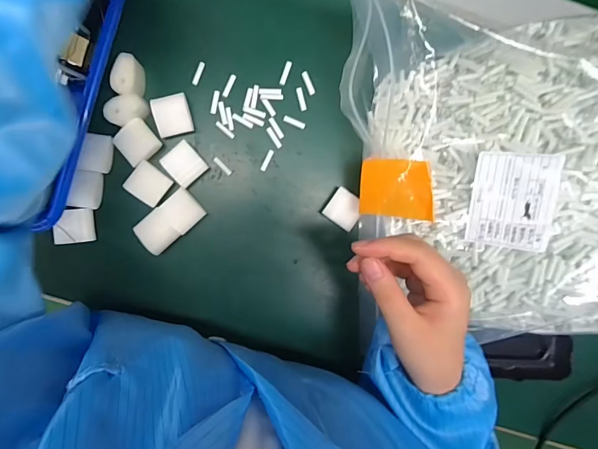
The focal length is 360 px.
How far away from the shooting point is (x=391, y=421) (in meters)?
0.287

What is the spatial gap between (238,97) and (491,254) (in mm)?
279

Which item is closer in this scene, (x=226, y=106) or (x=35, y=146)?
(x=35, y=146)

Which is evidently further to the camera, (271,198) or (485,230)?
(271,198)

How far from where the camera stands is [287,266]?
0.386 m

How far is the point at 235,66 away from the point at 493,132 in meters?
0.252

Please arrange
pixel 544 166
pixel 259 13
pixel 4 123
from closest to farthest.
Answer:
1. pixel 4 123
2. pixel 544 166
3. pixel 259 13

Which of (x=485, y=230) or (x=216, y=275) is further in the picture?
(x=216, y=275)

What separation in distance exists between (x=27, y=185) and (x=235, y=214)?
0.194 metres

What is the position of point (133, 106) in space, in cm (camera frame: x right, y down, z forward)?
(-15.6, -11.0, 32.6)

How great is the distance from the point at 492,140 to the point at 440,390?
222 millimetres

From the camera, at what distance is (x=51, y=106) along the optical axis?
0.221 meters

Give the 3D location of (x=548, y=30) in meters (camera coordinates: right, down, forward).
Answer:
(0.214, -0.168, 0.337)

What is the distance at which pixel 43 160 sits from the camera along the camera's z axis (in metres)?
0.222

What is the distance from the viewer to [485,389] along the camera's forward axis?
288 mm

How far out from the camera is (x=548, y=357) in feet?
1.373

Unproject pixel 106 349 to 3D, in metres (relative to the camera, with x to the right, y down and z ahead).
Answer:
(-0.121, 0.078, 0.217)

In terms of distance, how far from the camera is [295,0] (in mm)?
360

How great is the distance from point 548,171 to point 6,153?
390mm

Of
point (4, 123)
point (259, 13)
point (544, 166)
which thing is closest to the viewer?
point (4, 123)

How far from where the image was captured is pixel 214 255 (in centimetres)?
37.5

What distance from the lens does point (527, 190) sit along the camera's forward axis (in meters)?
0.320

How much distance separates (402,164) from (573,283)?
0.177 metres
